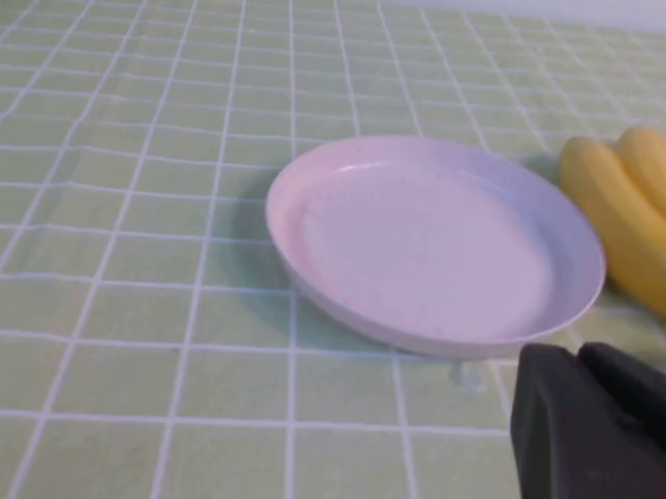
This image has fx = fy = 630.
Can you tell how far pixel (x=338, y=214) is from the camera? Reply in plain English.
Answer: Pixel (x=338, y=214) lies at roughly 0.379 metres from the camera.
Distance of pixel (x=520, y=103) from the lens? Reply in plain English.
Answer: From where the picture was taken, pixel (x=520, y=103) is about 0.552 metres away.
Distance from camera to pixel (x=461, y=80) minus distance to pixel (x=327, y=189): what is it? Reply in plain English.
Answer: The distance from the camera to pixel (x=461, y=80) exceeds that to pixel (x=327, y=189) by 0.182 metres.
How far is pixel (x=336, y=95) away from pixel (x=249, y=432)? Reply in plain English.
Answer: Going straight from pixel (x=336, y=95) to pixel (x=249, y=432) covers 0.339 metres.
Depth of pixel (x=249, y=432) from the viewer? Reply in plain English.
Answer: Looking through the camera, pixel (x=249, y=432) is about 0.255 metres away.
